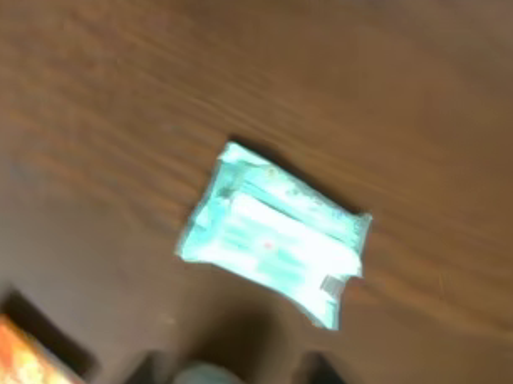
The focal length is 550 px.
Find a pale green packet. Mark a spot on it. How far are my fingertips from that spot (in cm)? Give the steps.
Where the fingertips would meet: pixel (222, 380), depth ~ 9.5 cm
Pale green packet: pixel (270, 230), depth ~ 36.5 cm
Forward = object depth - fingertip depth = 36.5 - 9.5 = 27.0 cm
Right of the fingertips ~ 2.9 cm
Down from the fingertips ~ -0.5 cm
Distance = sqrt(forward**2 + right**2 + down**2) = sqrt(27.0**2 + 2.9**2 + (-0.5)**2) = 27.2 cm
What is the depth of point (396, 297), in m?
0.410
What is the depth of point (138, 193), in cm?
34.4
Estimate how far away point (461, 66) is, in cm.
41.6
